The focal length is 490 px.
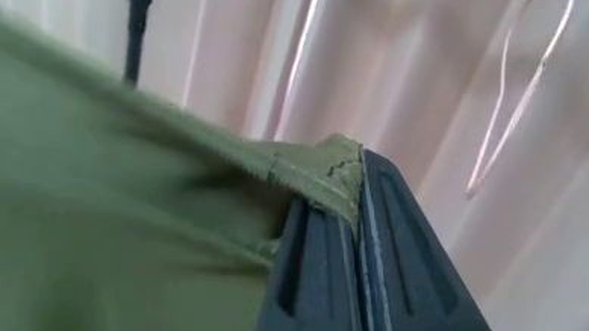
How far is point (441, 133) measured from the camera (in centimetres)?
72.5

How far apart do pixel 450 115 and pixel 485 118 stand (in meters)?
0.05

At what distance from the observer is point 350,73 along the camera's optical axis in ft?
2.49

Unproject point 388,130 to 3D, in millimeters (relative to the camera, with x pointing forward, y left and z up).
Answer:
(766, -147, 53)

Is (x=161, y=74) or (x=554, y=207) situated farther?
(x=161, y=74)

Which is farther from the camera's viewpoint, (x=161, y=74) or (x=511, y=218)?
(x=161, y=74)

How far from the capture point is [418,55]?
69.6 centimetres

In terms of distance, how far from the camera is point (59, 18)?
3.411 ft

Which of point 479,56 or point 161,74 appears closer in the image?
point 479,56

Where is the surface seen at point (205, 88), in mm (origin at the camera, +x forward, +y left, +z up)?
(908, 160, 138)

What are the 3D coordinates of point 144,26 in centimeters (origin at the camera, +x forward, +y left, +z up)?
(90.5, 26.7, 24.9)

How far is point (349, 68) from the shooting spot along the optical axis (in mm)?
756

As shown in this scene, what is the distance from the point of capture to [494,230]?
0.74 metres

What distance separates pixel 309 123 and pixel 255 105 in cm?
10.9

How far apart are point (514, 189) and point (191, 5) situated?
1.963 feet

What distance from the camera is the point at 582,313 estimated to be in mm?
721

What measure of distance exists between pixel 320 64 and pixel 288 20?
0.08 meters

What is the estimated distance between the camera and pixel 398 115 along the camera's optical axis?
74.8 centimetres

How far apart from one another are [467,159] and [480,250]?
6.13 inches

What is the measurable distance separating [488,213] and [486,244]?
0.05 meters

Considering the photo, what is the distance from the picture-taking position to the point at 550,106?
0.64 meters
